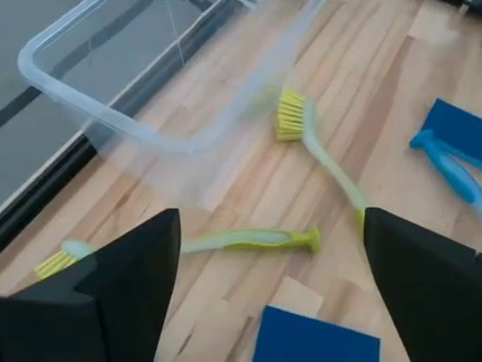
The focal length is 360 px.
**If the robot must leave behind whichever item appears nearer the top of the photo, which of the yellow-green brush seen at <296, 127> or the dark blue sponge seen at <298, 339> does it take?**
The dark blue sponge.

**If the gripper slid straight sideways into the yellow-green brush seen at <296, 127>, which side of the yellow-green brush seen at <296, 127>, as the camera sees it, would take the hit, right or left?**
Left.

